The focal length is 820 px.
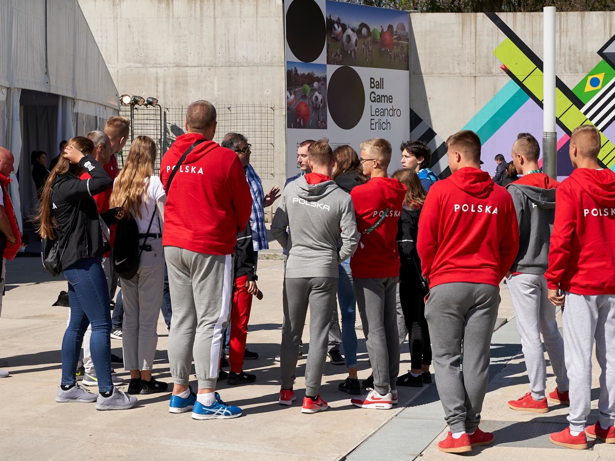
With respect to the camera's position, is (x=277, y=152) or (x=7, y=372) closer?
(x=7, y=372)

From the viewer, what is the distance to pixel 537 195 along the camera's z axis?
4871 mm

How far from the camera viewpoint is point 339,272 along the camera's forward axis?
6191 millimetres

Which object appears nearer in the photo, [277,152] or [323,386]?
[323,386]

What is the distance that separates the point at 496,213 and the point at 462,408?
3.48 ft

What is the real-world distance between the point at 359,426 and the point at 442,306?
3.34ft

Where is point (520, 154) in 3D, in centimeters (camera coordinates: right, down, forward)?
(134, -48, 508)

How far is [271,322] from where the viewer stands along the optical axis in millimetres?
8275

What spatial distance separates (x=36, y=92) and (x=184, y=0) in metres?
6.88

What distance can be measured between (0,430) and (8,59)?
338 inches

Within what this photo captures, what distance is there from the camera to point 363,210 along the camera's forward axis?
5.26 m

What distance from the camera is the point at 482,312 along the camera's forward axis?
433 cm

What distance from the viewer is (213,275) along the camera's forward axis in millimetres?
4940

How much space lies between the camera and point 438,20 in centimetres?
2159

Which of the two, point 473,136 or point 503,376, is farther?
point 503,376

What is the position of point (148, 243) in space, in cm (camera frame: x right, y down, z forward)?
(-106, 9, 547)

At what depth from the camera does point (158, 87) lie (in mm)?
19868

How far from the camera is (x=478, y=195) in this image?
14.2 ft

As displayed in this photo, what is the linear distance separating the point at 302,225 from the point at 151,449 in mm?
1595

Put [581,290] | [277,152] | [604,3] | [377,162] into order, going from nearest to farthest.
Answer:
[581,290] < [377,162] < [277,152] < [604,3]

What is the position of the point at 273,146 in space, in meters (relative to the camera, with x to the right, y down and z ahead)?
(-0.82, -2.02, 19.56)

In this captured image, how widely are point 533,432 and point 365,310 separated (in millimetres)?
1302

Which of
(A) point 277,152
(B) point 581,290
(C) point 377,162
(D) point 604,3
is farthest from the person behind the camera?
(D) point 604,3
